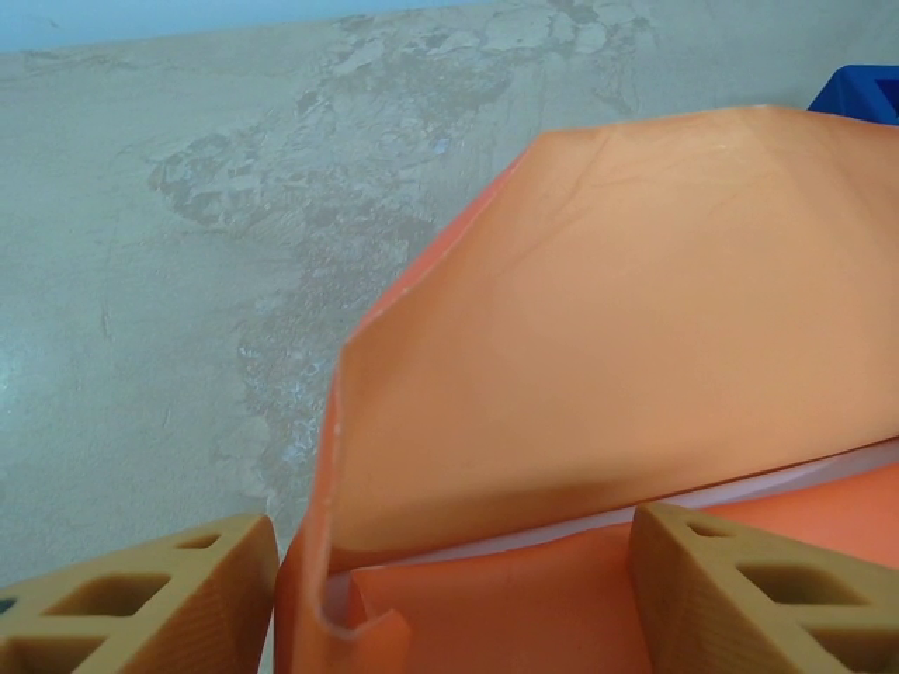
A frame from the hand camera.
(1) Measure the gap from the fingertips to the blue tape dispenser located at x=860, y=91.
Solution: 13.6 in.
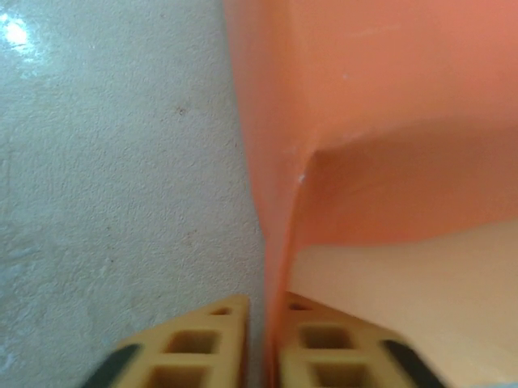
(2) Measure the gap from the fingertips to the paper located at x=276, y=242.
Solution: 0.9 in.
